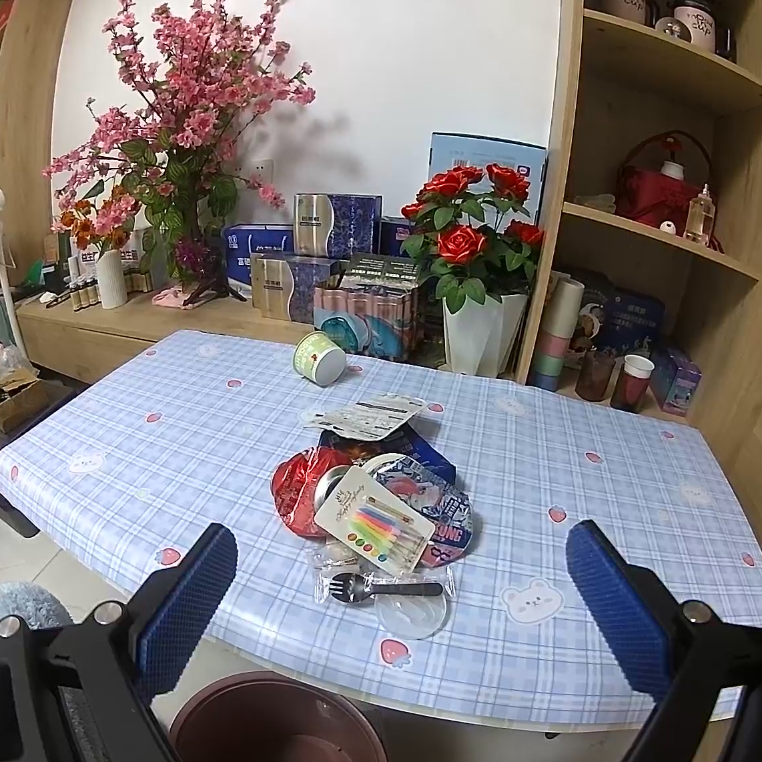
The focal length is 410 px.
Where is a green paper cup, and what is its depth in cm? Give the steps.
Position in the image: (321, 357)
Edge pixels: (298, 342), (338, 378)
Size in the image = sqrt((338 - 298)**2 + (378 - 342)**2) = 54 px
Physical size ~ 9.2 cm
Depth = focal length * physical size / size in the image = 410 * 9.2 / 54 = 69.9 cm
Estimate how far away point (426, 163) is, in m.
0.92
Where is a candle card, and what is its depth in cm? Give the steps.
Position in the image: (379, 520)
Edge pixels: (353, 550), (395, 496)
Size in the image = sqrt((395 - 353)**2 + (550 - 496)**2) = 68 px
Physical size ~ 6.8 cm
Depth = focal length * physical size / size in the image = 410 * 6.8 / 68 = 41.0 cm
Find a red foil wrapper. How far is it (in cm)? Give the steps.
Position in the image: (303, 488)
Edge pixels: (289, 529), (321, 446)
Size in the image = sqrt((321 - 289)**2 + (529 - 446)**2) = 89 px
Physical size ~ 9.9 cm
Depth = focal length * physical size / size in the image = 410 * 9.9 / 89 = 45.6 cm
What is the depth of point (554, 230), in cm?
60.4
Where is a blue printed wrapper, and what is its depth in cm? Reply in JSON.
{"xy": [446, 510], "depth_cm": 42.2}
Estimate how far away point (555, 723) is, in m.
0.28
